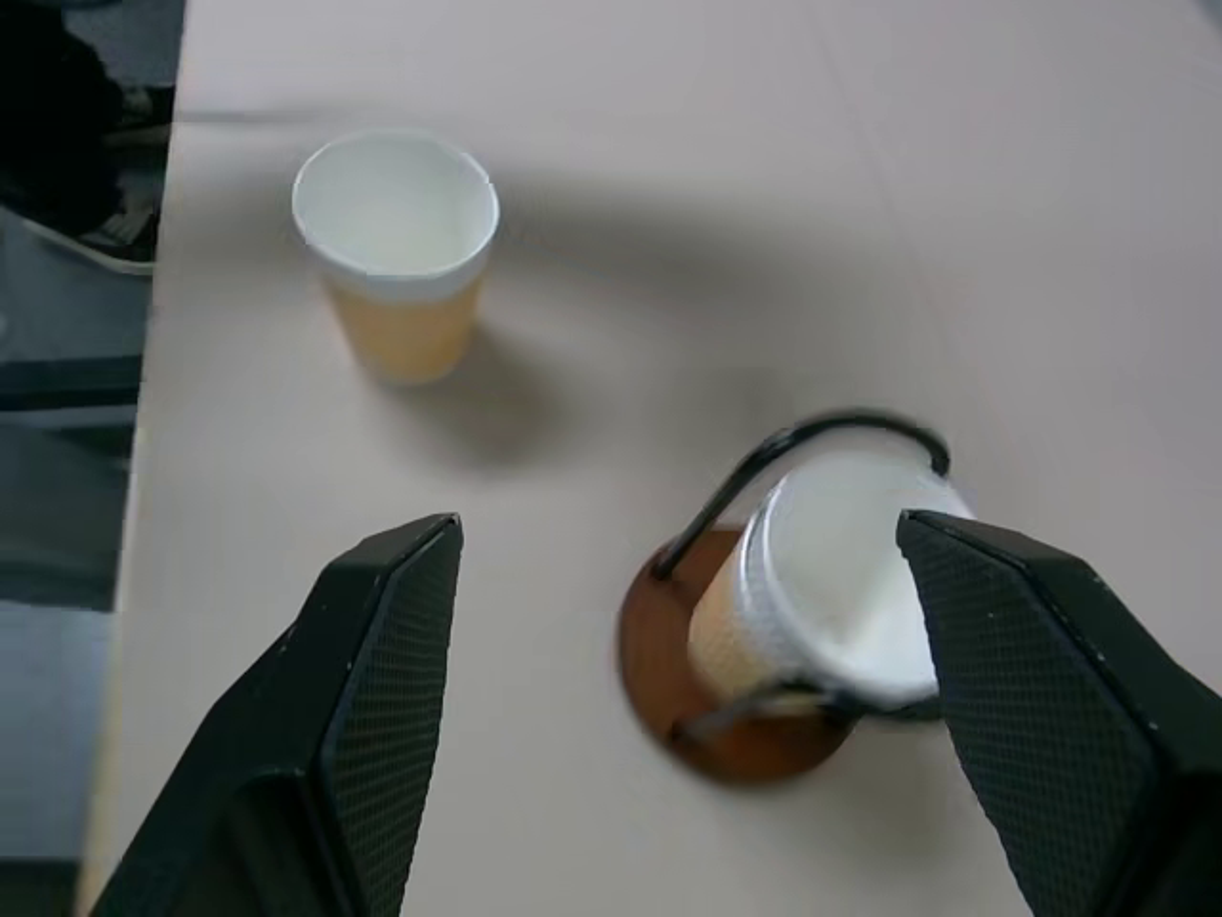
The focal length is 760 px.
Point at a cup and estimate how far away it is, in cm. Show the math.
Location: (396, 211)
Edges: (362, 135), (461, 354)
Apparent size = √((461 − 362)² + (354 − 135)²) = 240 px
Real size ≈ 9.6 cm
Depth = focal length × real size / apparent size = 760 × 9.6 / 240 = 30.4 cm
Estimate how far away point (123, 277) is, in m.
1.178
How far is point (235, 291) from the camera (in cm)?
33.9
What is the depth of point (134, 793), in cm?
25.1
